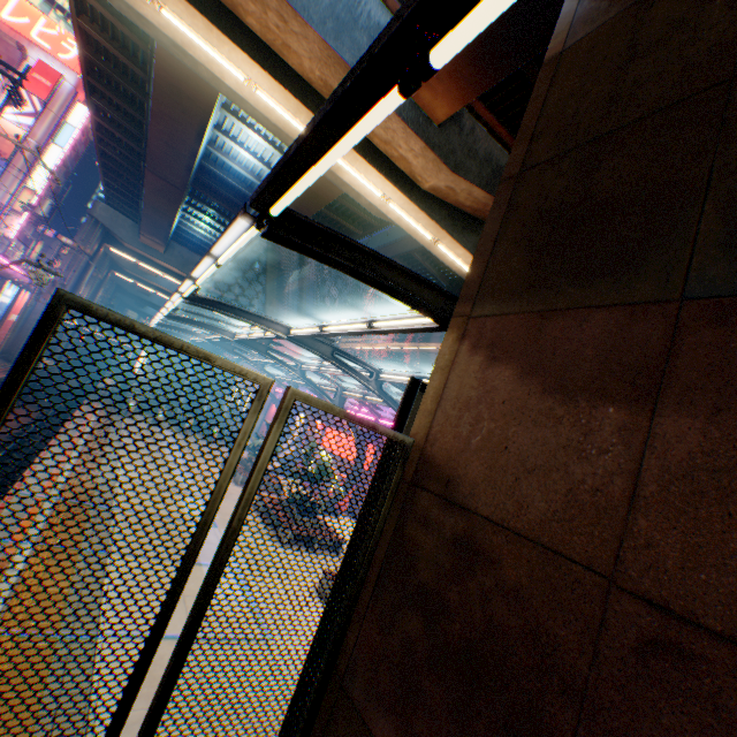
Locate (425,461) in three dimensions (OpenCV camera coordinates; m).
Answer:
(0.45, 0.74, 2.94)

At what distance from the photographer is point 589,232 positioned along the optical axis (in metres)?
2.61

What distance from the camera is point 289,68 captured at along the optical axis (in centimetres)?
980

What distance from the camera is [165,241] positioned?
31.3 meters

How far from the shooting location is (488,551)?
7.36ft

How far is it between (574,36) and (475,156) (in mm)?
8770

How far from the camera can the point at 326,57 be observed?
9141 millimetres

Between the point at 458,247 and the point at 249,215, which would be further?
the point at 458,247

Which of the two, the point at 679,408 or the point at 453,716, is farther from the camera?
the point at 453,716

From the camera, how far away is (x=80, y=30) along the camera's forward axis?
14492mm

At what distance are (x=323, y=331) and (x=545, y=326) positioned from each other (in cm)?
737

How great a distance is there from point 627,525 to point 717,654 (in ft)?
1.65

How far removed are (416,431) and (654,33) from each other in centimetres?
365

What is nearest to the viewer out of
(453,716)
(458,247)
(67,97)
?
(453,716)

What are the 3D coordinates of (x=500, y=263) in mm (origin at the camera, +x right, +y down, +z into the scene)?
(1142, -913, 3191)

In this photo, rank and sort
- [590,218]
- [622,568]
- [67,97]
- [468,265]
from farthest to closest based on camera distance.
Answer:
[67,97]
[468,265]
[590,218]
[622,568]

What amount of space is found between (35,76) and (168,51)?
56224 mm

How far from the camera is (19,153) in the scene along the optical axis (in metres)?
45.7

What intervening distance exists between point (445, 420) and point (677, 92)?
2770mm

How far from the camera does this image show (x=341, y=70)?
934 cm

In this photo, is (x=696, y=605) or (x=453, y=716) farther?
(x=453, y=716)

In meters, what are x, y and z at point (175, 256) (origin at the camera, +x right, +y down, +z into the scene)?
(-18.55, -10.80, 35.44)

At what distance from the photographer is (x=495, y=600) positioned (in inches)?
82.5
